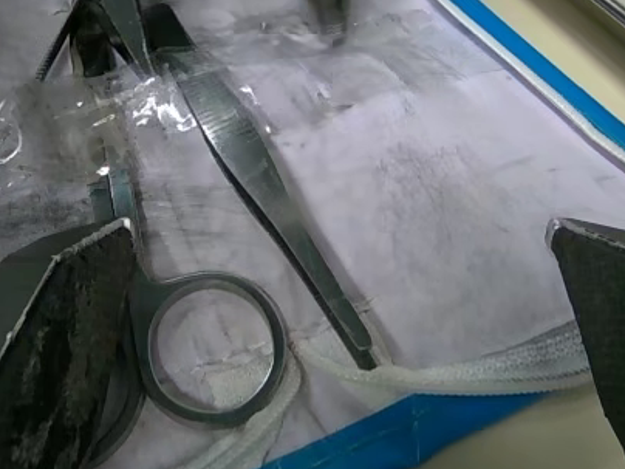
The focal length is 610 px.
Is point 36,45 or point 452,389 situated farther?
point 36,45

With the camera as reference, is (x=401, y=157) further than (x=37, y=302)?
Yes

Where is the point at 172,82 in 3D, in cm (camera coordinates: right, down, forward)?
(-3.1, -3.4, 13.3)

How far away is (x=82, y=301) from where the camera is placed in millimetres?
77

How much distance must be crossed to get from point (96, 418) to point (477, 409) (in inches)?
2.24

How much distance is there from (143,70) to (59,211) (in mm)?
41

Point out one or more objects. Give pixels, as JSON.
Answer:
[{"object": "ring-handled instruments", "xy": [198, 330]}]

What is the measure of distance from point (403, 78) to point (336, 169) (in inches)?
1.46

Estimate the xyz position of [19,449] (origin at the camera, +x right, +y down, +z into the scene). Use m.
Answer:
(-0.030, 0.022, 0.061)

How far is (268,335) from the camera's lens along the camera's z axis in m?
0.101

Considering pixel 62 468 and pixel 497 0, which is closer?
pixel 62 468

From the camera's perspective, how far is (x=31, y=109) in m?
0.126

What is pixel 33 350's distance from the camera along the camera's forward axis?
6.4 cm

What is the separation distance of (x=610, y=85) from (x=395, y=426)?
0.110m

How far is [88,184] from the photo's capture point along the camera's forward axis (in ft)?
0.377

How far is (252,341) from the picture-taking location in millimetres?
100

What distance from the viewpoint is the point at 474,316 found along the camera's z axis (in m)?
0.106

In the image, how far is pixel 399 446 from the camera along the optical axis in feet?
0.307
